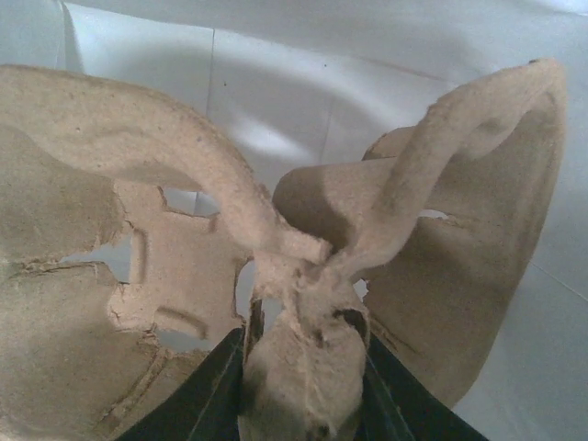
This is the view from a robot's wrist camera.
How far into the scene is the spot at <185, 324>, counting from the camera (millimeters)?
130 millimeters
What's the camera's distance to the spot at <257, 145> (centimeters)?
23.0 centimeters
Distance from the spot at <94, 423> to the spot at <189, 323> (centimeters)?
4.2 centimeters
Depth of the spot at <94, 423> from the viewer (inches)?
4.5 inches
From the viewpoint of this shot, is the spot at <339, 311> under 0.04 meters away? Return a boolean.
false
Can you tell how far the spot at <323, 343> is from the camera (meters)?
0.074 meters
